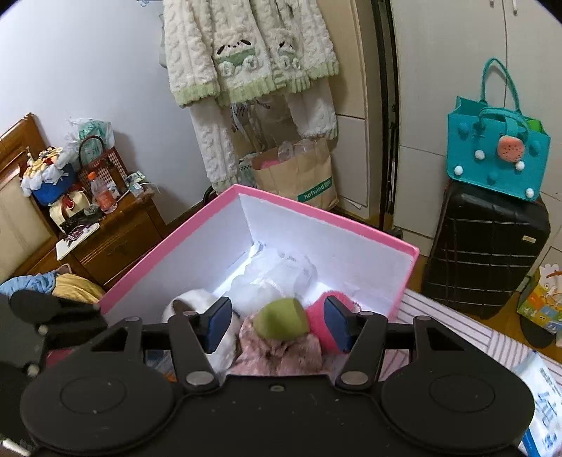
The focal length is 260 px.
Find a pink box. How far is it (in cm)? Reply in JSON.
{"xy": [360, 261], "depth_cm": 23.0}
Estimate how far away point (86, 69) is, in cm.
72.8
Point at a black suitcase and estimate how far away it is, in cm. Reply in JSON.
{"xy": [490, 237], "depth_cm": 54.2}
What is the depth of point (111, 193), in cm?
85.4
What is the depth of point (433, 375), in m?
0.049
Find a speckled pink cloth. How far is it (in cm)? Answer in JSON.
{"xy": [264, 357], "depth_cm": 21.1}
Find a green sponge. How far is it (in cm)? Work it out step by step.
Location: (283, 321)
Endpoints: (272, 301), (287, 340)
Size in the image = √((287 − 272)² + (340 − 301)²) = 42 px
Actual size ≈ 3.7 cm
Depth = focal length × actual size / size in the image = 260 × 3.7 / 42 = 22.9 cm
